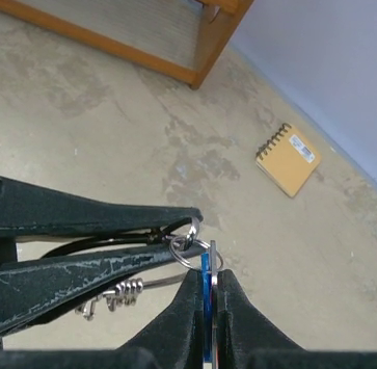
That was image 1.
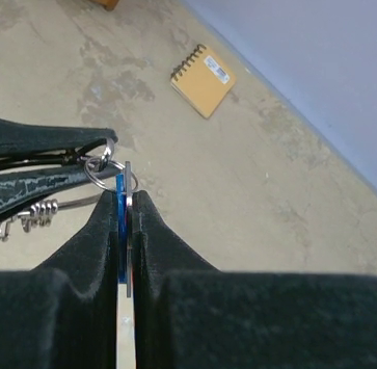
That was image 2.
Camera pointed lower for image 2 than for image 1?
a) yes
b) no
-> a)
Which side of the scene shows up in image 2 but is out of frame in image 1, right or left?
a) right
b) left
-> a)
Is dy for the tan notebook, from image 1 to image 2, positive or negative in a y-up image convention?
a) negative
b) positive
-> b)
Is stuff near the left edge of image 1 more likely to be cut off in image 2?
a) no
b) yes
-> b)
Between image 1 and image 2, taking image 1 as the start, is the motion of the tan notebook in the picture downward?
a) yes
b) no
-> b)
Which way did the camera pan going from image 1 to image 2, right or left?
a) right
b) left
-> a)
